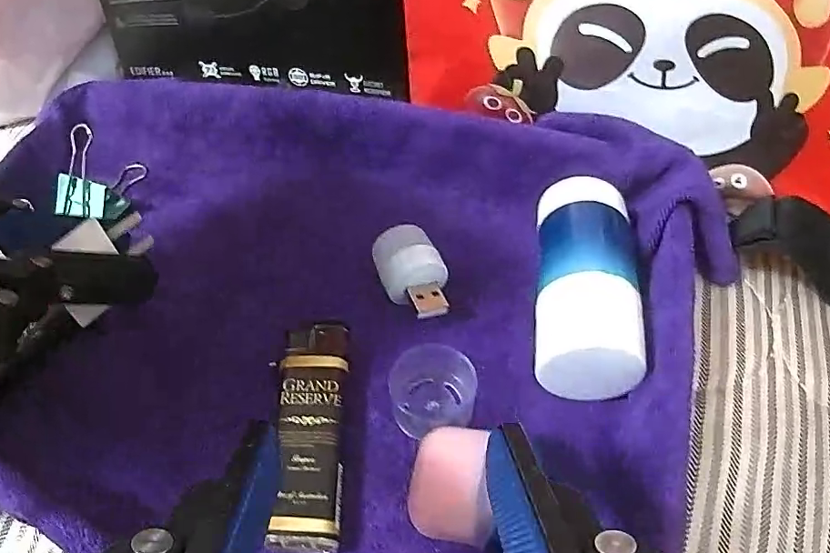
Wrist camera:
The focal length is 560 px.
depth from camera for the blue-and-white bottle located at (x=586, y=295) 6.4 in.
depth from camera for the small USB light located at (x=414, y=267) 7.5 in.
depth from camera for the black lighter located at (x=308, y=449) 6.4 in.
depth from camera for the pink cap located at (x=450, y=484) 5.7 in.
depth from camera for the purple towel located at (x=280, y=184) 10.0 in.
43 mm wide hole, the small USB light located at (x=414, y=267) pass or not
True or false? true
